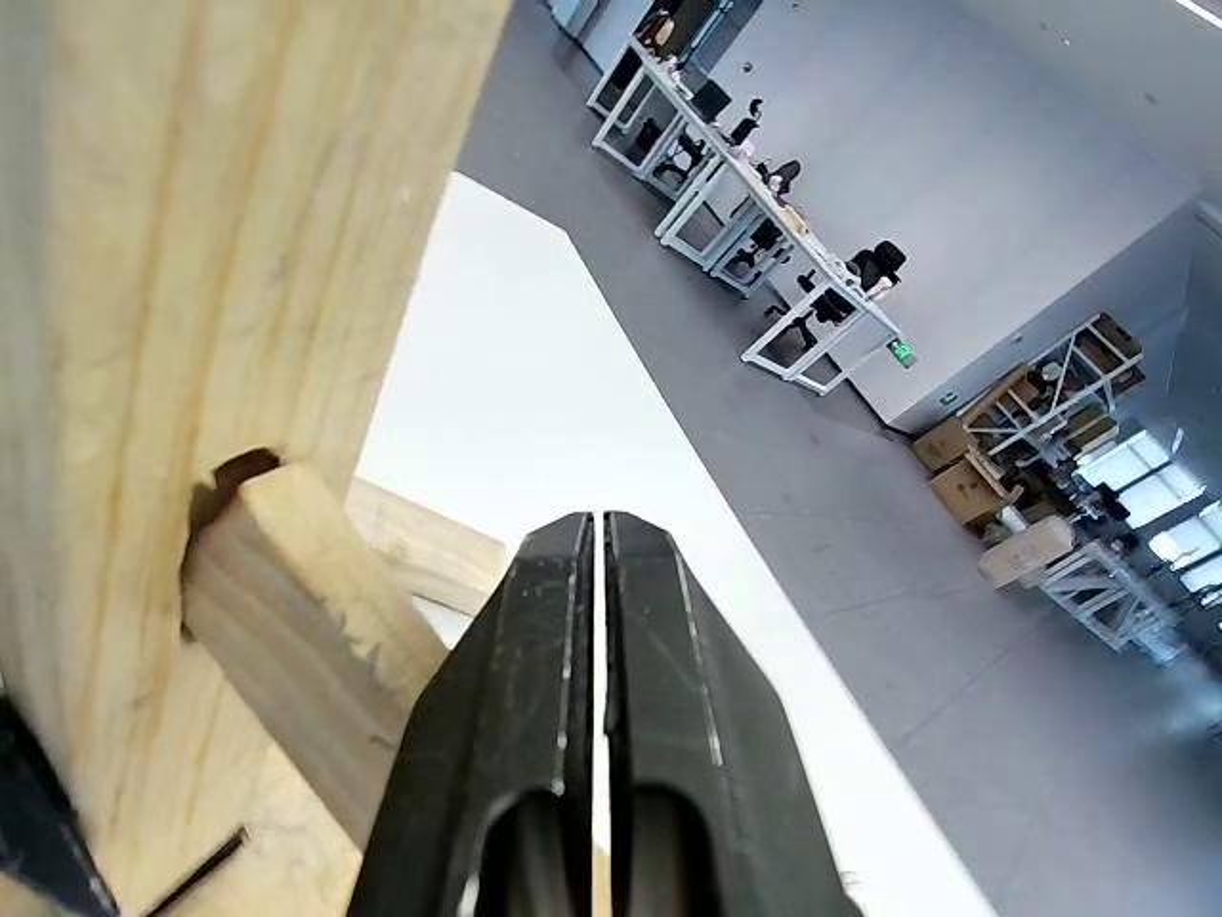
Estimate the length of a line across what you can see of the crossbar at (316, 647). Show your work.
True span: about 2.8 cm
Edges: (246, 702), (400, 583)
Apparent span = sqrt((400 - 246)^2 + (702 - 583)^2) = 195 px
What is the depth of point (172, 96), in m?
0.060
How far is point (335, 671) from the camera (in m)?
0.076
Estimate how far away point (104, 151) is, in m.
0.059
